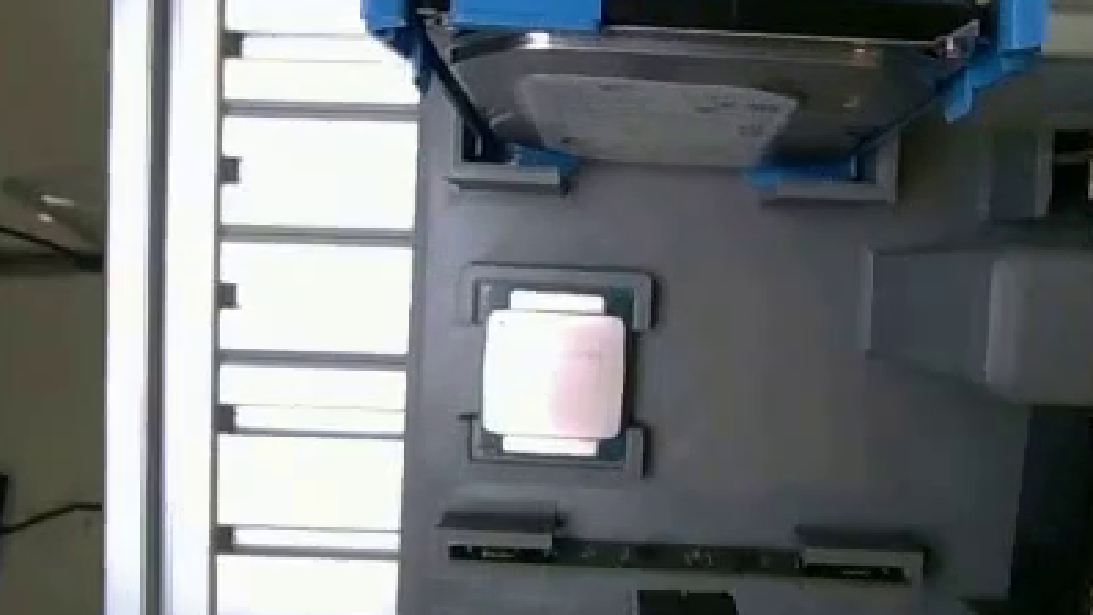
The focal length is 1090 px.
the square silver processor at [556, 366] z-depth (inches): 12.8
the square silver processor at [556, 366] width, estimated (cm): 4.3
